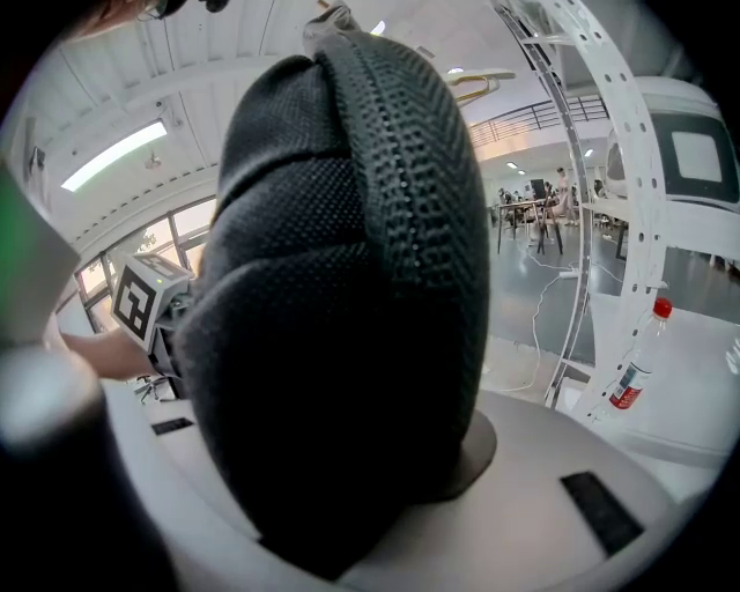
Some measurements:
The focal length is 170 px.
nearer the camera, the point at column 500, row 367 or the point at column 518, row 394 - the point at column 518, row 394
